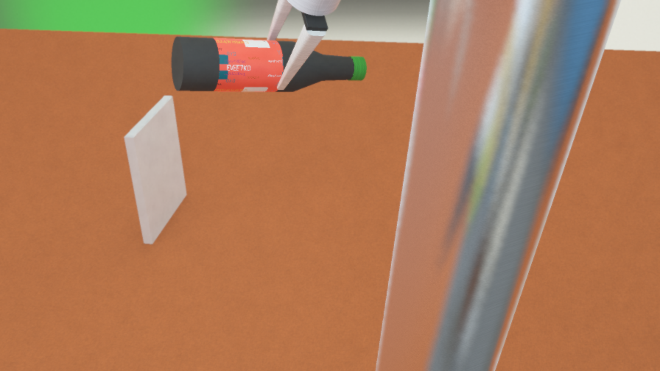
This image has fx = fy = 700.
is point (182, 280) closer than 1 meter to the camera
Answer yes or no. No
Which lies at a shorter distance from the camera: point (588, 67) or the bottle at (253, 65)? Point (588, 67)
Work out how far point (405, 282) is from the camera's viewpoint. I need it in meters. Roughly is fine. 0.4 meters
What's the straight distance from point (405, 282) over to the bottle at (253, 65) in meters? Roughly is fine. 0.4 meters
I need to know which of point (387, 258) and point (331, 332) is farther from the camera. Point (387, 258)
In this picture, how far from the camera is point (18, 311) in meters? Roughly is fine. 2.3 meters
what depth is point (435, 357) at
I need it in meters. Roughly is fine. 0.4 meters
